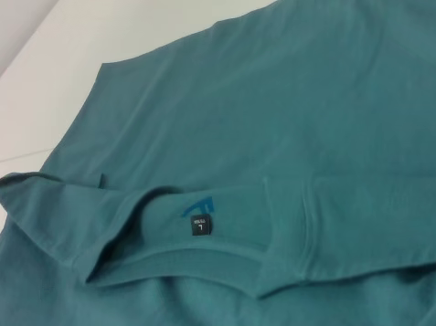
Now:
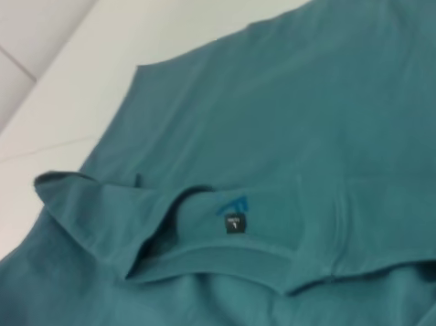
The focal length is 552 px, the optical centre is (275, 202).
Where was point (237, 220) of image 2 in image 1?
[203, 222]
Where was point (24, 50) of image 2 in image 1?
out of view
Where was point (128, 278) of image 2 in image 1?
[89, 281]
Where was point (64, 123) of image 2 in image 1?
[25, 122]
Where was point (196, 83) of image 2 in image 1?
[162, 82]
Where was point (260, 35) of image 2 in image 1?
[228, 33]
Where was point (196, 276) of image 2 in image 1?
[162, 279]
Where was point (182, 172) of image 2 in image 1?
[147, 172]
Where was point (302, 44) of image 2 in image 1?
[270, 43]
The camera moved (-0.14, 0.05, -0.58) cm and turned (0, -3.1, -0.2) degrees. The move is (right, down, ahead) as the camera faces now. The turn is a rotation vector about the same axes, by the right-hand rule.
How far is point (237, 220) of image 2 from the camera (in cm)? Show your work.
Same point in image 1: (203, 222)
Lens distortion: small
Without the rotation = (203, 222) rotated by (0, 3.1, 0.2) degrees = (233, 222)
Shift in x = 233 - 237 = -4 px, too small to triangulate
Depth by eye: about 38.3 cm
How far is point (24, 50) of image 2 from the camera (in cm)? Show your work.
Same point in image 1: out of view, so can't triangulate
Depth by eye: about 94.6 cm
